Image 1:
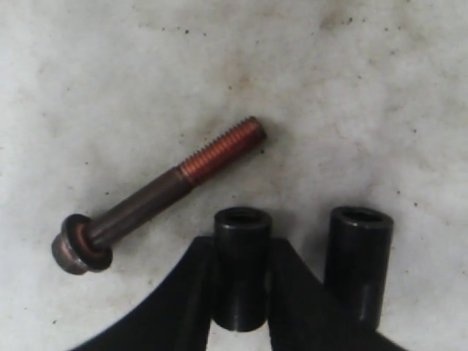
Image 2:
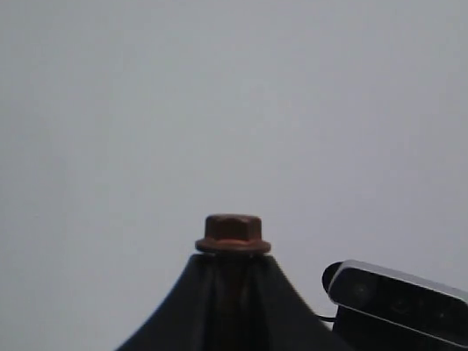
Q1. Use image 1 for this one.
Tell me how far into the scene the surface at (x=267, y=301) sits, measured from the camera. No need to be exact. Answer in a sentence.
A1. The depth is 4 inches.

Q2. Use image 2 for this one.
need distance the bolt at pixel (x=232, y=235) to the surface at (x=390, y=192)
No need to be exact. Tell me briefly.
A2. roughly 19 inches

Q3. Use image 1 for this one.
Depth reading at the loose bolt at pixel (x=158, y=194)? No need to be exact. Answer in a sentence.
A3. That's 4 inches.

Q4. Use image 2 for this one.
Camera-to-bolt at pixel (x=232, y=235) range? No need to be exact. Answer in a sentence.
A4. I'd say 5 inches.

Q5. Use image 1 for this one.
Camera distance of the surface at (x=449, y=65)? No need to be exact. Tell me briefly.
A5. 4 inches, roughly.

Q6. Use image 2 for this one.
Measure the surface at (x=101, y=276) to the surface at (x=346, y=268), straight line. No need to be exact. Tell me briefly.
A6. approx 19 inches

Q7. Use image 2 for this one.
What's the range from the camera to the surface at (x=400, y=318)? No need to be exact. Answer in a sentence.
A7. The camera is 9 inches from the surface at (x=400, y=318).

